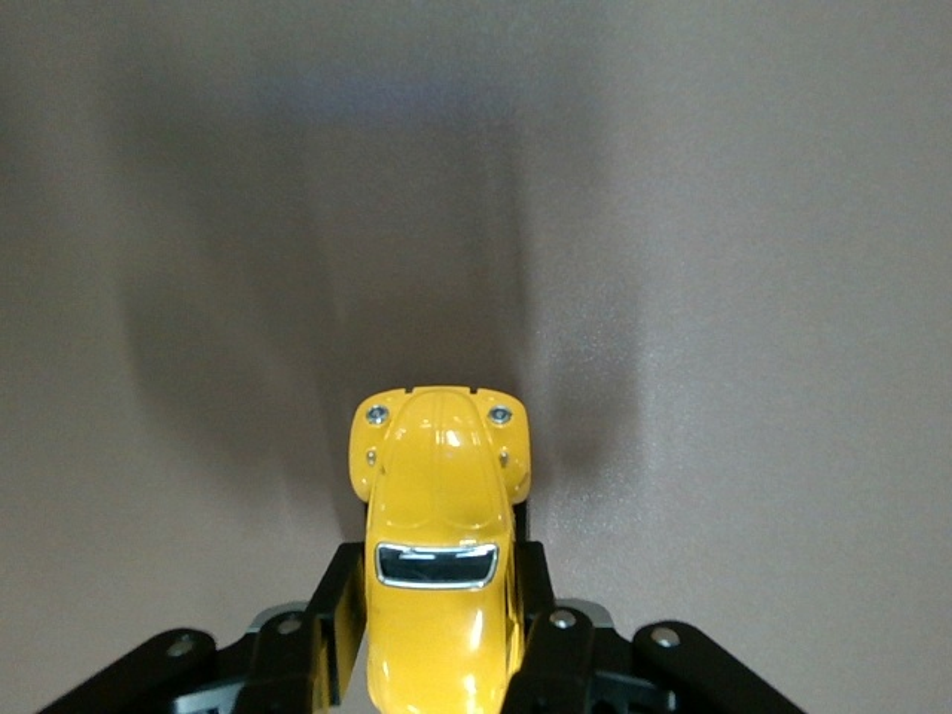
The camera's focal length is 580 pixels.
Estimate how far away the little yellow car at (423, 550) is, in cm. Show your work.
Actual size ≈ 3.4 cm
Edges: (366, 550), (513, 550)
Size in the image = 513 − 366 = 147 px
Distance = focal length × actual size ÷ size in the image = 580 × 3.4 ÷ 147 = 13.4 cm
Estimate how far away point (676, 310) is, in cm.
15.3
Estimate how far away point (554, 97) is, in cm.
14.2
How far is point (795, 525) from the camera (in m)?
0.164
